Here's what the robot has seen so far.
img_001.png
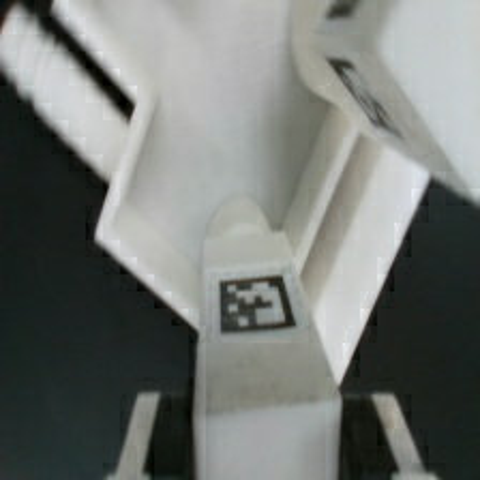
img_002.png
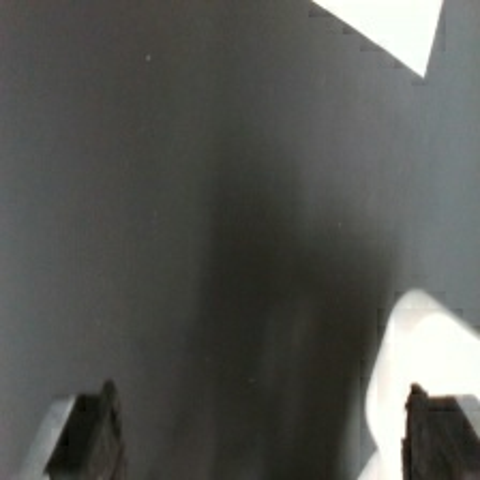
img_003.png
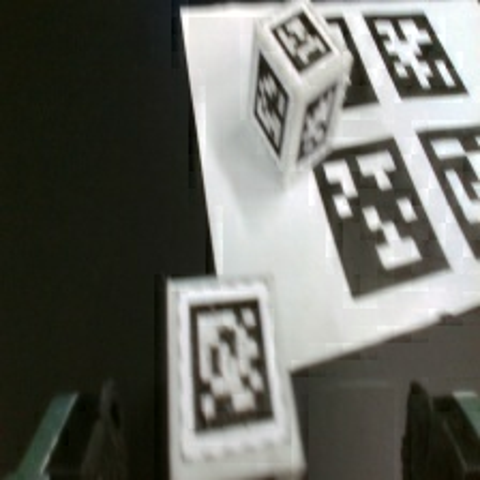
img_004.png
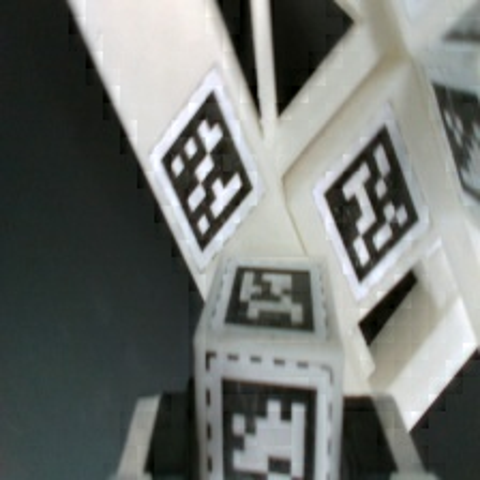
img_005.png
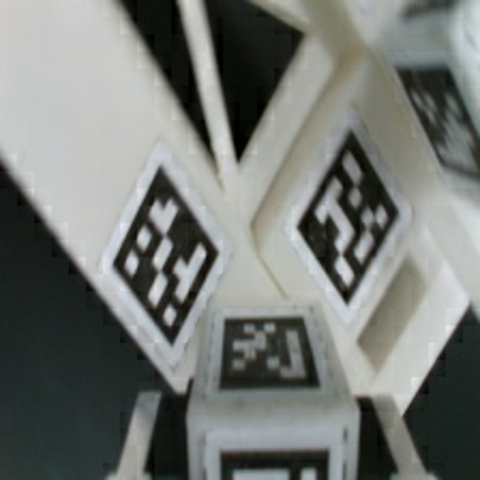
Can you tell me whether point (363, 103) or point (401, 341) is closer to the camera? point (363, 103)
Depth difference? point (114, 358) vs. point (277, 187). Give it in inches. 3.9 inches
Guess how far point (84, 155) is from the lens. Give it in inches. 3.4 inches
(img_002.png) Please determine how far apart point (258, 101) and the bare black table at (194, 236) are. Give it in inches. 2.1 inches
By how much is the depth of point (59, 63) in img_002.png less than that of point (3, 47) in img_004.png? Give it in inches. 1.2 inches
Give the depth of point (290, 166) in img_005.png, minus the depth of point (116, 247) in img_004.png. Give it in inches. -4.6 inches
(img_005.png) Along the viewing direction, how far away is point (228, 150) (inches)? 3.9 inches
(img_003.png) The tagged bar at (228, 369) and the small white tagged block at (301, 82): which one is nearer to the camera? the tagged bar
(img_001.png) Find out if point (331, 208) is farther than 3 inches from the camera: yes
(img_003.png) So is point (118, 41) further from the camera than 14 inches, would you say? no
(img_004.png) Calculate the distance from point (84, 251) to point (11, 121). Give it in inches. 2.3 inches
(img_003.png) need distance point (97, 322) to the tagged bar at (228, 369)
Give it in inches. 2.3 inches
